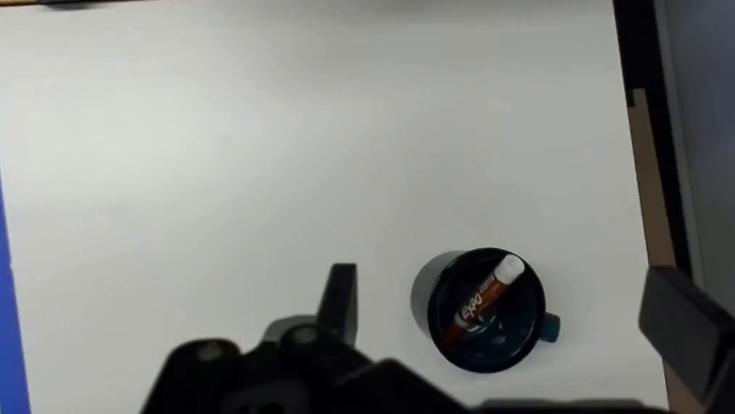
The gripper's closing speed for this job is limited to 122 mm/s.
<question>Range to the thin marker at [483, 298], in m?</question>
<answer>0.458</answer>
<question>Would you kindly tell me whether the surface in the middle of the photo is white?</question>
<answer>Yes, the surface is white.</answer>
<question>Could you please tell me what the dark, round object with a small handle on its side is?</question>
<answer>A mug</answer>
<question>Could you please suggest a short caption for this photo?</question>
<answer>Gripper above a tabletop scene</answer>
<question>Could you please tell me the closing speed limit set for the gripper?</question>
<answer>122 mm/s</answer>
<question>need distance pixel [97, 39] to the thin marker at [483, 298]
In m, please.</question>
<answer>0.416</answer>
